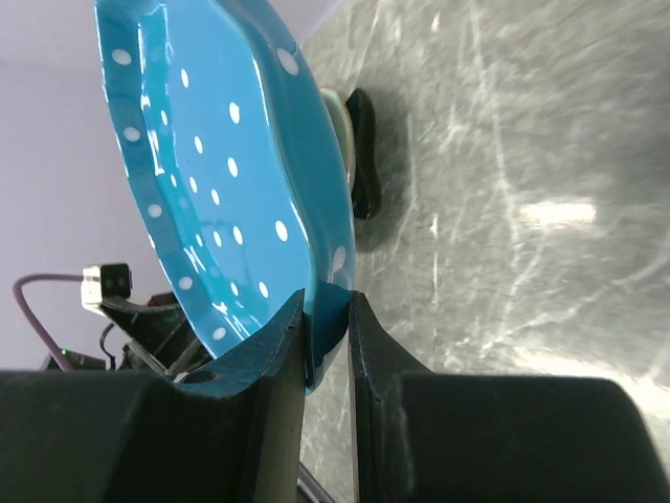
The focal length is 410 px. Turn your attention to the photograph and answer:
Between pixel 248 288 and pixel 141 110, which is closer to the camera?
pixel 248 288

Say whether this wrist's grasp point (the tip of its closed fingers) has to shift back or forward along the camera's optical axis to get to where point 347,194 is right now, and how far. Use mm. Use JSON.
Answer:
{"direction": "back", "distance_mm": 33}

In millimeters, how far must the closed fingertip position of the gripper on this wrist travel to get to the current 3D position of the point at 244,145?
67

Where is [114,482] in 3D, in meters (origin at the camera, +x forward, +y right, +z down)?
(0.030, -0.017, 0.017)

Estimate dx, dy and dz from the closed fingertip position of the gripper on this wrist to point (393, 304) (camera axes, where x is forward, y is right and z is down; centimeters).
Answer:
(32.4, 6.3, 4.5)

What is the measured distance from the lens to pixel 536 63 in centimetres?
30.7

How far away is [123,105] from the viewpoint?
0.22 metres

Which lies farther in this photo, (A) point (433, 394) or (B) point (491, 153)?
(B) point (491, 153)

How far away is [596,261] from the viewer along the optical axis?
27.7cm

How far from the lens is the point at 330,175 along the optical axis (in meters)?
0.11

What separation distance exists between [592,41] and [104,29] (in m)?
0.29

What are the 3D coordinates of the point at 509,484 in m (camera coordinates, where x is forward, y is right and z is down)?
(0.028, 0.012, 0.016)

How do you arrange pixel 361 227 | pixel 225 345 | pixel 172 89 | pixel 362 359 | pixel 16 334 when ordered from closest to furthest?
pixel 362 359
pixel 172 89
pixel 225 345
pixel 361 227
pixel 16 334

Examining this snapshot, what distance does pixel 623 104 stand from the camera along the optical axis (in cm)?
25.8

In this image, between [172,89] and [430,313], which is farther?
[430,313]

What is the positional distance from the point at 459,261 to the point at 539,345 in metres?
0.10

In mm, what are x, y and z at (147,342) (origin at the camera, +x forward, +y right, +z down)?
(378, -181, 86)

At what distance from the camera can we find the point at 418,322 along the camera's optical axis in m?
0.44

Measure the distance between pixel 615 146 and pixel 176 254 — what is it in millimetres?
285

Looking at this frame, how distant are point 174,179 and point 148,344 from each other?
212mm

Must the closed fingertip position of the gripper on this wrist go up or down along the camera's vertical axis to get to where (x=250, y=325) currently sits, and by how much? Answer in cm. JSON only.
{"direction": "down", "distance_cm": 2.1}

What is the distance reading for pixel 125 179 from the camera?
2.477 feet

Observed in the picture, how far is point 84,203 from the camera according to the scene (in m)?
0.73

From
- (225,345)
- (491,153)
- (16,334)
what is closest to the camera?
(225,345)

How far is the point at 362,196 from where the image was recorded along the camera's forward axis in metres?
0.45

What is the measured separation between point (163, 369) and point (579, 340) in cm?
34.1

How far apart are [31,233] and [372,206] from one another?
61.2 cm
